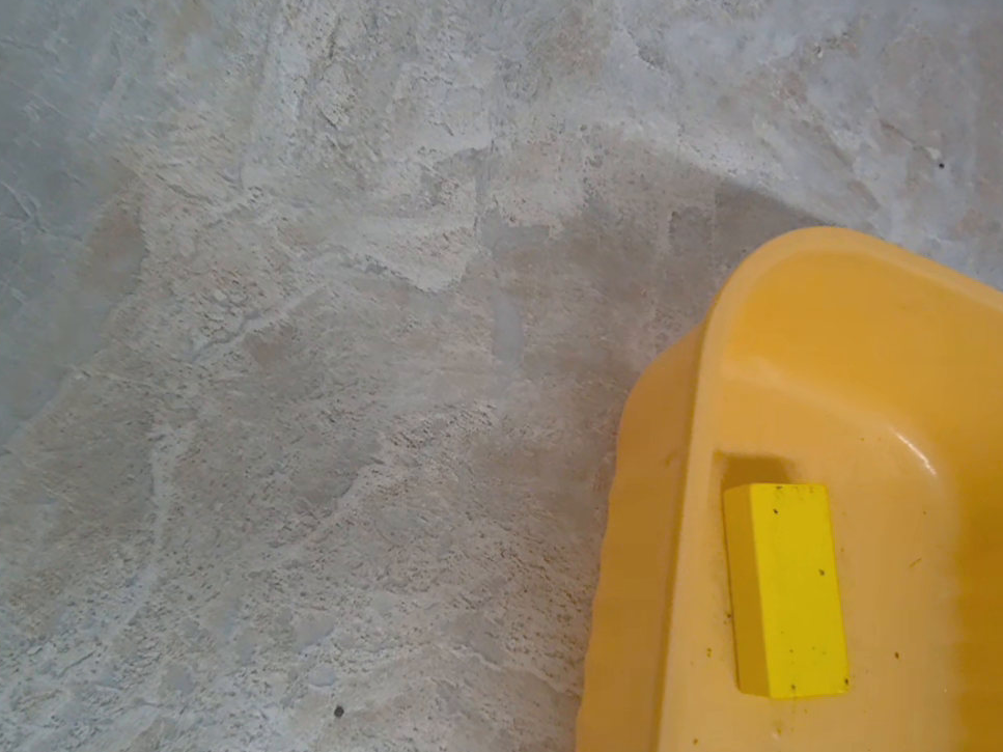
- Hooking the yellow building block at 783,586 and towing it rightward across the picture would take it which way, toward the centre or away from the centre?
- away from the centre
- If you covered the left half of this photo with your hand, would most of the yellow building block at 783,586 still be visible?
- yes
